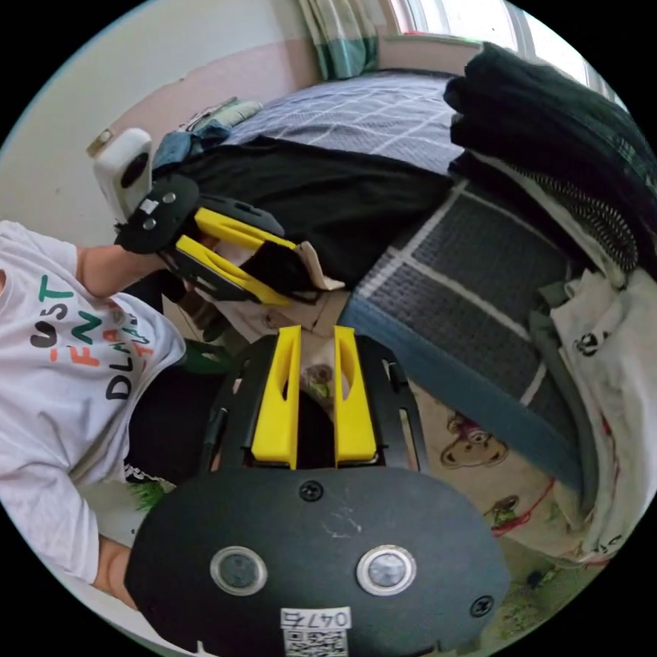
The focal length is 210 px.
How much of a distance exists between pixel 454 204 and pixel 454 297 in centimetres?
16.3

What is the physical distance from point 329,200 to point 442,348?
0.26 m

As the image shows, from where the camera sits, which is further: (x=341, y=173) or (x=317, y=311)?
(x=341, y=173)

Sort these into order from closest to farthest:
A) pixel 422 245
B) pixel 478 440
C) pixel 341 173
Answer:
pixel 478 440 < pixel 422 245 < pixel 341 173

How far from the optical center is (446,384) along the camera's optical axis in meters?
0.17

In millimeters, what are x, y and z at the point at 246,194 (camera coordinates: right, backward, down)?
(-168, -359, -276)

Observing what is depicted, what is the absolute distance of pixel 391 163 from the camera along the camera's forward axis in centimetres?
28.7

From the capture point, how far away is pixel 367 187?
10.87 inches

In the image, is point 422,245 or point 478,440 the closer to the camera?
point 478,440

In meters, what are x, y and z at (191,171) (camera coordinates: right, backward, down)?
(-0.477, -0.512, -0.553)

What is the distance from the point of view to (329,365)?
20.9 cm

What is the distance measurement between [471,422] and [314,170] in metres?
0.47

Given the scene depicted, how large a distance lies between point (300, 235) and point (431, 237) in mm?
171

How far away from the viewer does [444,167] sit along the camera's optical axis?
10.67 inches

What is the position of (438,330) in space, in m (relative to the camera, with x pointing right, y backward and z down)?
(0.108, -0.187, 0.001)

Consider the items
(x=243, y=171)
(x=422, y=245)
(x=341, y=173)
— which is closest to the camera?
(x=422, y=245)

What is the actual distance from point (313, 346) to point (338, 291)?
0.217 feet

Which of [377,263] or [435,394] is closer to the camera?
[435,394]

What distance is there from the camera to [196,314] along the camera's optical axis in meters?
0.78

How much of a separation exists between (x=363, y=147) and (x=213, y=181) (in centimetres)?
40.2

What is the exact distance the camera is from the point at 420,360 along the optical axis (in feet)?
0.60

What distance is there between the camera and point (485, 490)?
131 millimetres

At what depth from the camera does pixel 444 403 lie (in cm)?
16.7
